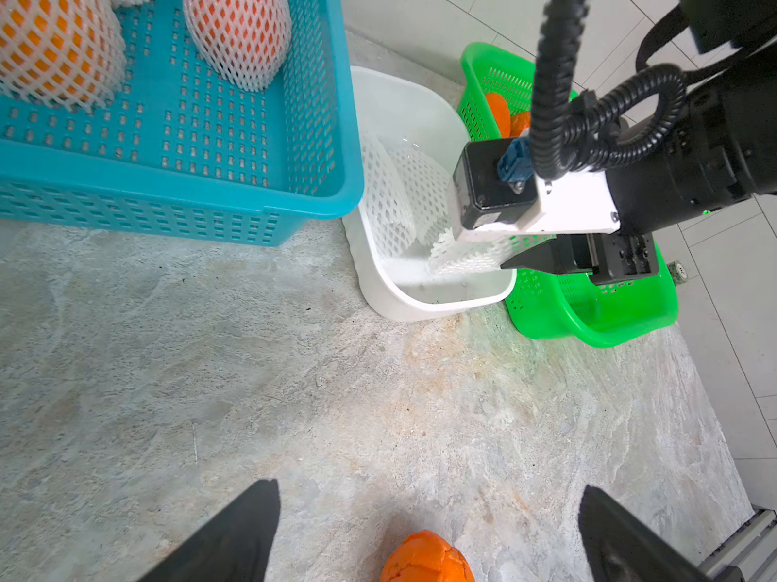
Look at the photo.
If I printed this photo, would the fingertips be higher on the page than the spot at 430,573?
yes
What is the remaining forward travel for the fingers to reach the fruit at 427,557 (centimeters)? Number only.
5.7
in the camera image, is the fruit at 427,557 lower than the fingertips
yes
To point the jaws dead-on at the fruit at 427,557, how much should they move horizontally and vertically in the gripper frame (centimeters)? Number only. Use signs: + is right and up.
-0.3, -14.4
